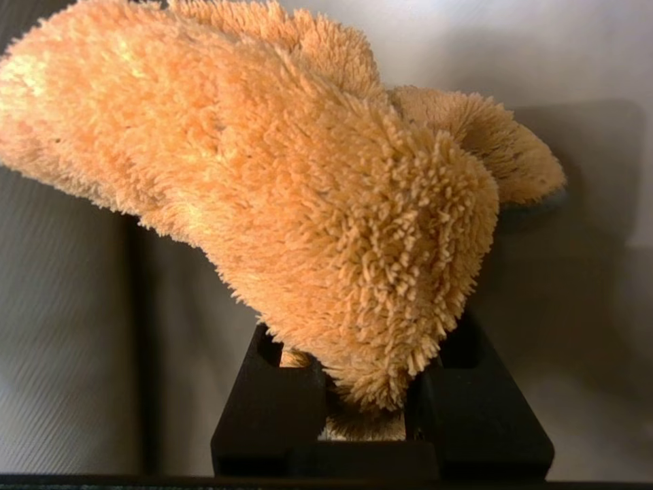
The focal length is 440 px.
I want the one farther from the camera, point <508, 231> or point <651, 273>.
Answer:
point <508, 231>
So how far away from us is point <534, 301> in this picture?
Answer:
15.9 cm
Looking at this photo, what's the depth of point <609, 312>?
Answer:
14.5 cm
Please give distance of point <534, 301> from point <650, 90>.
Answer:
7.5 cm
How far does point <612, 346> lie from the point of view of this shot?
Answer:
14.8 cm
Compute the depth difference, point <513, 257> minus point <650, 90>.
Answer:
3.9 cm
